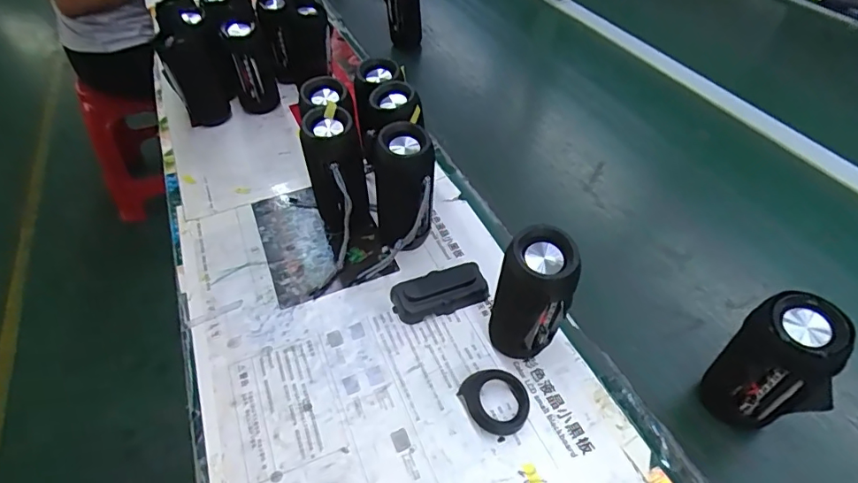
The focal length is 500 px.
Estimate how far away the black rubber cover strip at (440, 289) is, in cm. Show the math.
Opposite edges: (392, 307), (486, 281)
Physical span ≈ 11.1 cm
Span in pixels = √((486 - 392)² + (307 - 281)²) = 98 px
Distance = focal length · physical span / span in pixels = 500 · 11.1 / 98 = 56.6 cm
